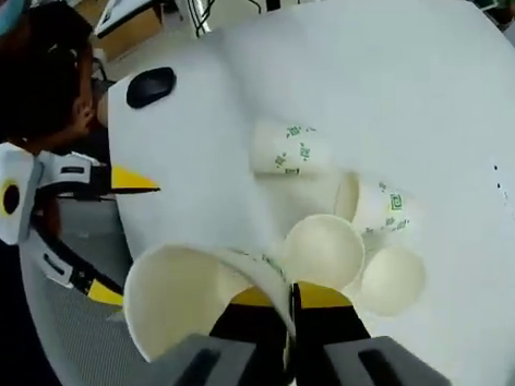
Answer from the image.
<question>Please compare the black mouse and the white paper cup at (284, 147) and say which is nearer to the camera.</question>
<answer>Should be the white paper cup.</answer>
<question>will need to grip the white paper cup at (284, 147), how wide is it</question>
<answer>5.3 cm wide.</answer>
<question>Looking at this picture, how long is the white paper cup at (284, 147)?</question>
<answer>Estimated 8.1 cm.</answer>
